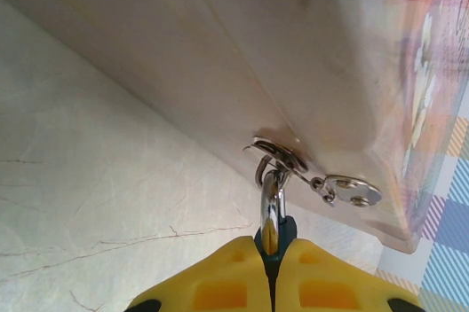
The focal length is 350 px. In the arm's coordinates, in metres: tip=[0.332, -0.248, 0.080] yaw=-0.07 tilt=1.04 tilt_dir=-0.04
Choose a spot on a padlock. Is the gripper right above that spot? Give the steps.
Padlock: pixel (277, 237)
Spot straight below the gripper: (124, 195)
Gap right in the image: about -0.001 m
Gap up in the image: about 0.010 m, after correcting for the viewing angle (in raw pixels, the point is below the landing spot)
Image right, in the arm's axes = (cos(yaw), sin(yaw)) = (cos(-0.07), sin(-0.07)) = (0.998, -0.070)
Image up, in the arm's axes = (-sin(yaw), cos(yaw)) = (0.070, 0.998)
Move = gap right * image right + gap up * image up = -0.001 * (0.998, -0.070) + 0.010 * (0.070, 0.998) = (0.000, 0.010) m
Target = tip + move = (0.332, -0.248) + (0.000, 0.010) = (0.332, -0.238) m
Distance to move = sqrt(0.000^2 + 0.010^2) = 0.010 m
Lined up (within 0.02 m)? 0.010 < 0.02, so yes
